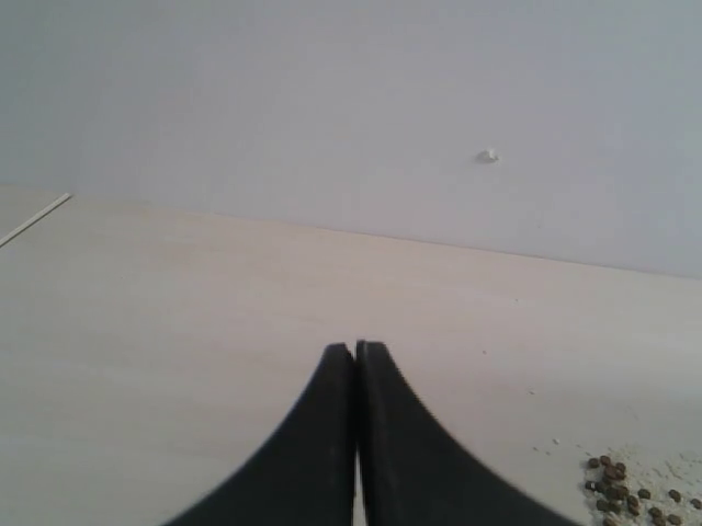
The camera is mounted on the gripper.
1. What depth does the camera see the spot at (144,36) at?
0.60 m.
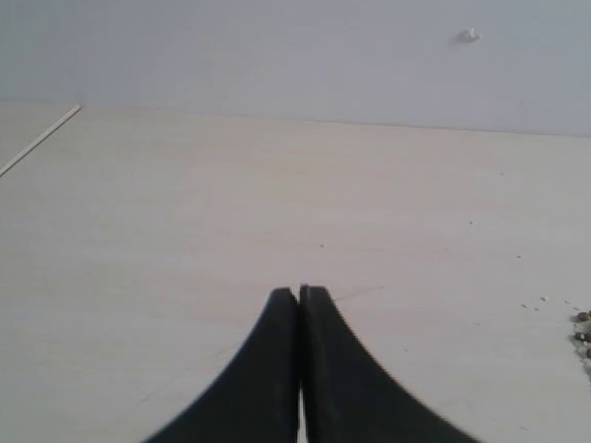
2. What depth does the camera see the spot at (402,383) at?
0.34 m.
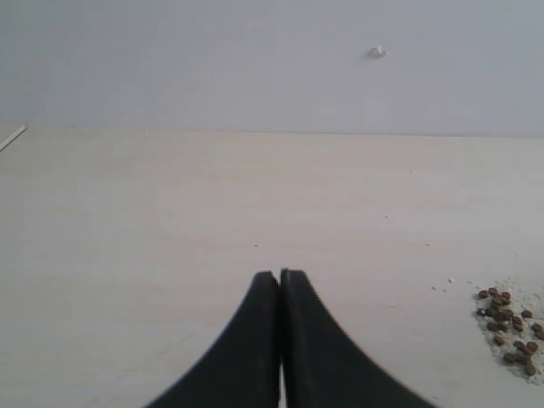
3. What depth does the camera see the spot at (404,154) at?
0.65 m.
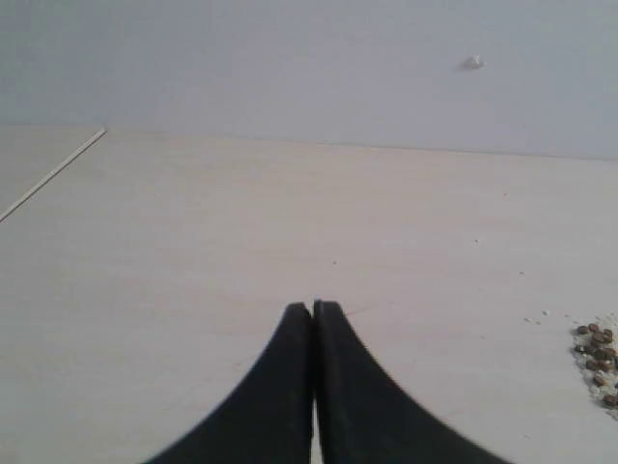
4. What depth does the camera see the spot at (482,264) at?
0.46 m.
